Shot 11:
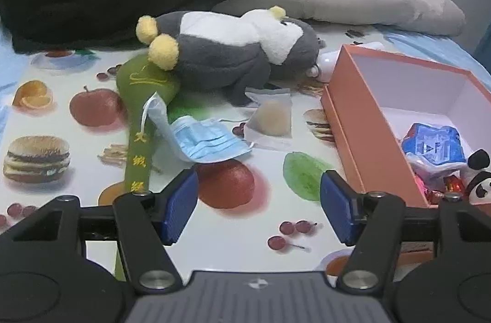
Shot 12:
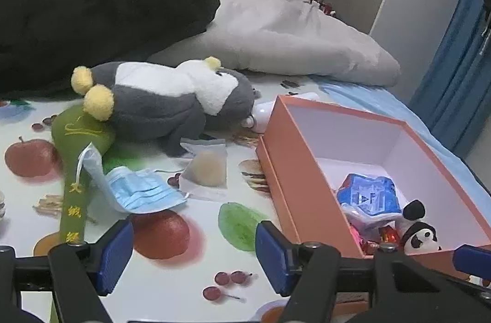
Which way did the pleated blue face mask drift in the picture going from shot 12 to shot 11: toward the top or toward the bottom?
toward the top
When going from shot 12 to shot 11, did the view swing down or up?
down
